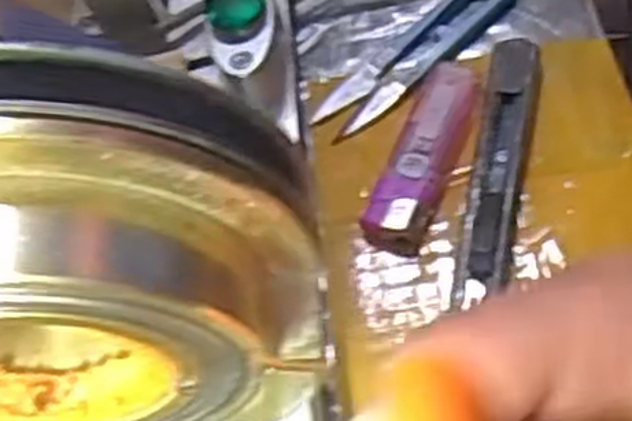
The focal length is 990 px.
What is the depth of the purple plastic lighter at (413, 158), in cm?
37.9
